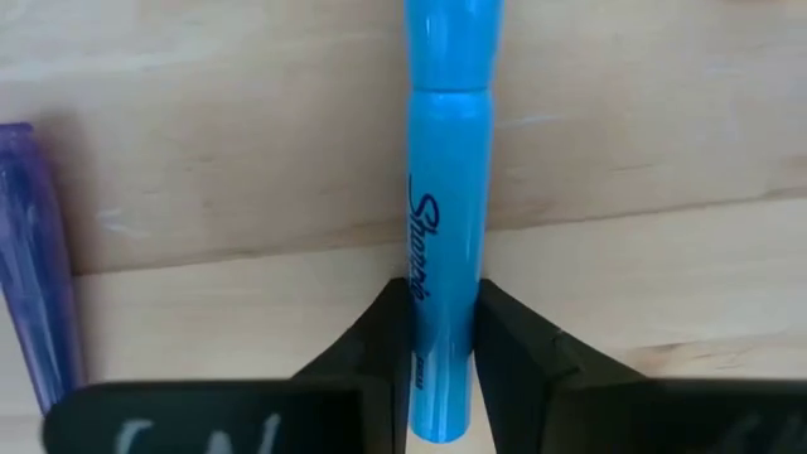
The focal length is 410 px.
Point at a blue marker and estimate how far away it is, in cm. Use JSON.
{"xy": [452, 24], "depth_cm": 6.5}
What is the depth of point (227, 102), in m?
0.081
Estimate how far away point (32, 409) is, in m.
0.118
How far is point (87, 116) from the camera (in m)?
0.081
